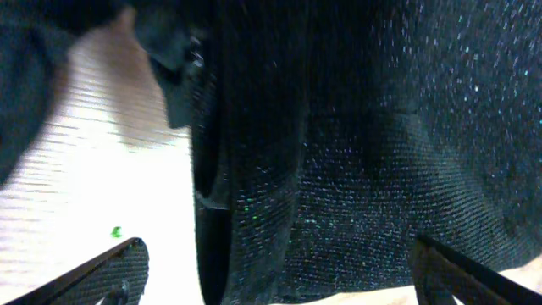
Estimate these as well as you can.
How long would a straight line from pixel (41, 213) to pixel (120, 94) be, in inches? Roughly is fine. Best guess: 3 inches.
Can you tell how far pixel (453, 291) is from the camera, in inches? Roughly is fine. Depth: 3 inches.
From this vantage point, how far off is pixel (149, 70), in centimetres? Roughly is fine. 14 centimetres from the camera.
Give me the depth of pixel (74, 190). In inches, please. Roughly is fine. That's 6 inches.
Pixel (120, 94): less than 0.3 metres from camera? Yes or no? Yes.
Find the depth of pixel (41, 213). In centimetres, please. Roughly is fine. Maybe 14 centimetres.
